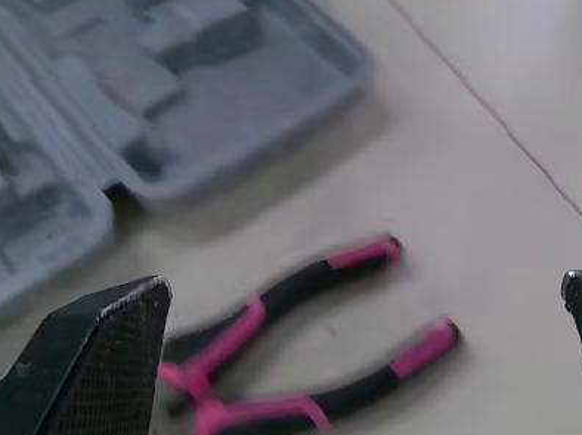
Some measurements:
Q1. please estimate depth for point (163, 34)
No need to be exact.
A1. About 10 inches

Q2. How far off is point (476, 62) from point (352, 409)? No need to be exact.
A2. About 7 inches

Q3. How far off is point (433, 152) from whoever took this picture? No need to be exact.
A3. About 10 inches

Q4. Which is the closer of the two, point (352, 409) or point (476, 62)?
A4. Point (352, 409)

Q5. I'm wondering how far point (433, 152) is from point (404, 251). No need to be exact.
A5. About 2 inches

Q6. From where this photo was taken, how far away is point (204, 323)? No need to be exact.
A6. About 8 inches

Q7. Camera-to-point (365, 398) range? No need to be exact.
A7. About 7 inches

